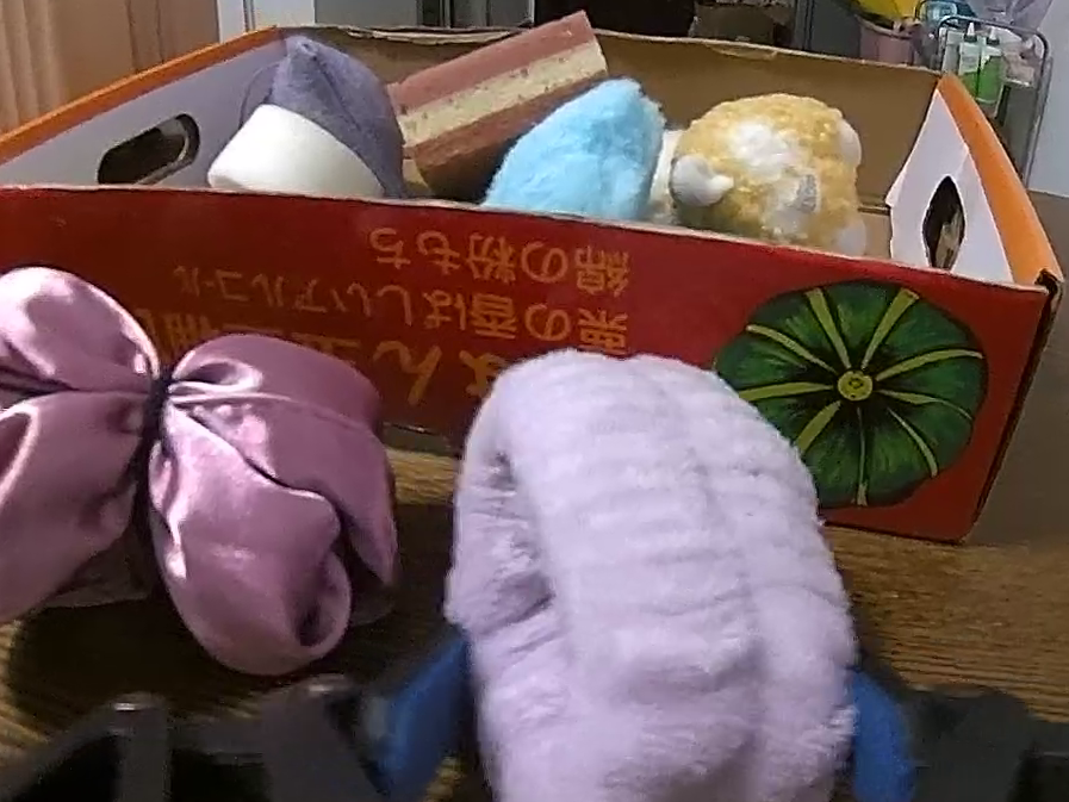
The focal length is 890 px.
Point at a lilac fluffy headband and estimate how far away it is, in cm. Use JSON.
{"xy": [645, 604], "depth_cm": 11.3}
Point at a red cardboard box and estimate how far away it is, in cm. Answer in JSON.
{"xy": [526, 294], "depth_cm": 18.8}
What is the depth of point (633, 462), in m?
0.13
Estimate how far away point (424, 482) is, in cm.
21.4
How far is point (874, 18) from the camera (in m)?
2.28
